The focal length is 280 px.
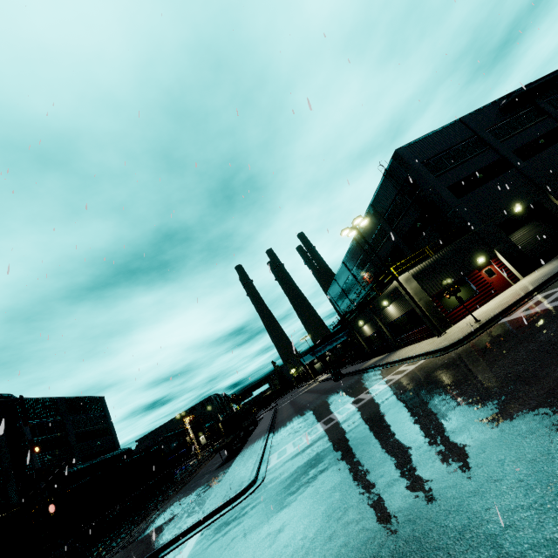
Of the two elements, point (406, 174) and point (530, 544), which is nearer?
point (530, 544)

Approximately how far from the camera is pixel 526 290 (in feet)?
51.9

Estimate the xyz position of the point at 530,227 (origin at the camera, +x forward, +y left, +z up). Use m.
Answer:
(23.28, -20.99, 4.33)

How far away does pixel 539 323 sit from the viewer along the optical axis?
10055 mm

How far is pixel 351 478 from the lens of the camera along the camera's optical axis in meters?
7.42

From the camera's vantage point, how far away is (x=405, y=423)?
345 inches

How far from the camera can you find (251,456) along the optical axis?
19031 mm

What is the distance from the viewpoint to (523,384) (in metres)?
6.65

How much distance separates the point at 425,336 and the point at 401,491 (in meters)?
18.9

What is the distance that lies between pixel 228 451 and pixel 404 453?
3336 centimetres

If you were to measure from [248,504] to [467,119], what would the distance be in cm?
3516

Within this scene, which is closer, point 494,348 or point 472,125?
point 494,348

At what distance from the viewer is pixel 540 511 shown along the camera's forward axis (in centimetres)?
344

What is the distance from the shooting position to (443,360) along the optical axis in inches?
529

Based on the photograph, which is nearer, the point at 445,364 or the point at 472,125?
the point at 445,364

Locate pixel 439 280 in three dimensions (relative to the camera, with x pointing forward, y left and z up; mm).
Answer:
(21188, -12216, -99)

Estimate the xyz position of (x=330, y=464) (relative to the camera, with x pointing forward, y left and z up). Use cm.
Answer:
(939, -172, -624)

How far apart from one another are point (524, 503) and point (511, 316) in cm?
1269

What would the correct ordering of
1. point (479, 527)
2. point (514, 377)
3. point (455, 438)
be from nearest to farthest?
1. point (479, 527)
2. point (455, 438)
3. point (514, 377)

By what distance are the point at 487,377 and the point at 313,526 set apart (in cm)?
639

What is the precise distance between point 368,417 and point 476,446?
23.2 feet

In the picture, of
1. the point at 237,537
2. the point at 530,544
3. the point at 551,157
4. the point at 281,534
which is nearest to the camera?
the point at 530,544

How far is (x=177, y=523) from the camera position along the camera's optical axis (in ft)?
43.8
